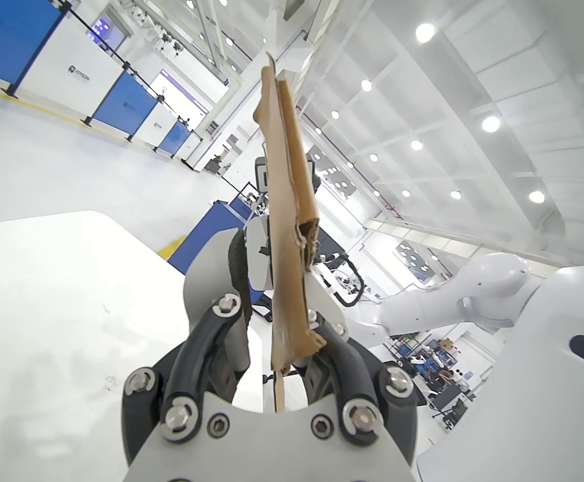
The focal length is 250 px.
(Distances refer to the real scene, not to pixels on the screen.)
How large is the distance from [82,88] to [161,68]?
3.419 metres

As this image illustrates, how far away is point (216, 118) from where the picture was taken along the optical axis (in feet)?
18.734

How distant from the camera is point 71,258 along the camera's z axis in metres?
0.402

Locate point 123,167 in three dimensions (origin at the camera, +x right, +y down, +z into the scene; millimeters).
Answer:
(-2298, -1014, 3151)

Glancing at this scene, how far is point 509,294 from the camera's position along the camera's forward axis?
1.459 feet

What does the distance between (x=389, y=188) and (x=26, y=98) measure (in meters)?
7.001

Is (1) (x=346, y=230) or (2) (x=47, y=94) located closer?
(2) (x=47, y=94)

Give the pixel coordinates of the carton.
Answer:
[288, 184]

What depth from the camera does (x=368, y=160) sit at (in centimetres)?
641.4

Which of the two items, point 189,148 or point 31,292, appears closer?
point 31,292

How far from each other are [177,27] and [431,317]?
771.7cm

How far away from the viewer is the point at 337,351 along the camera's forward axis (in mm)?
78

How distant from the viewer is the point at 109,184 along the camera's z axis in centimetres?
243.3

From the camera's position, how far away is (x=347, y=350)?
7.9cm

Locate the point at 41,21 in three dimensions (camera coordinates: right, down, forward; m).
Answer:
(-2.437, -2.184, 2.006)

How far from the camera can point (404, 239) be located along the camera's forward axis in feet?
20.724

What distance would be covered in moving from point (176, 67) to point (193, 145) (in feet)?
6.227

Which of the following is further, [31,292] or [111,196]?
[111,196]
